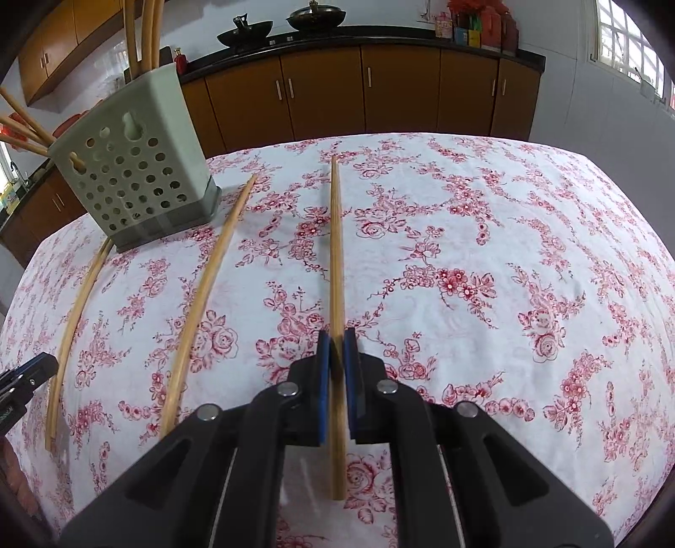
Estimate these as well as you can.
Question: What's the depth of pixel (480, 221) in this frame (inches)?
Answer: 7.1

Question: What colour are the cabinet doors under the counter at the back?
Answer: The cabinet doors are brown.

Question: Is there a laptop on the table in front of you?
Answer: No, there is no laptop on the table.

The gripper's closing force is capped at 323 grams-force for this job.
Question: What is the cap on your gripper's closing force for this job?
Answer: The closing force is capped at 323 grams-force.

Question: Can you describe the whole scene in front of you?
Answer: I see a kitchen with a table covered in a floral cloth, where several wooden sticks lie and a perforated holder contains more sticks. My gripper is closed around or positioned at one of the sticks on the table. Behind the table there are cabinets under a dark countertop with pans on it.

